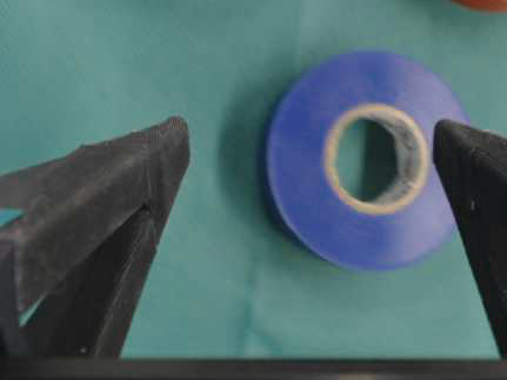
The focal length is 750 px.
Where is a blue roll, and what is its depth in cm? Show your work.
Position in the image: (386, 233)
Edges: (350, 268), (377, 52)
Apparent span = sqrt((377 - 350)^2 + (268 - 52)^2) = 218 px
Physical span: about 7.2 cm
Distance from the camera = focal length * physical span / apparent span = 750 * 7.2 / 218 = 24.8 cm
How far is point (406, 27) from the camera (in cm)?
27.8
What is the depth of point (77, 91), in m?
0.243
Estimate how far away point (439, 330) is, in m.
0.266
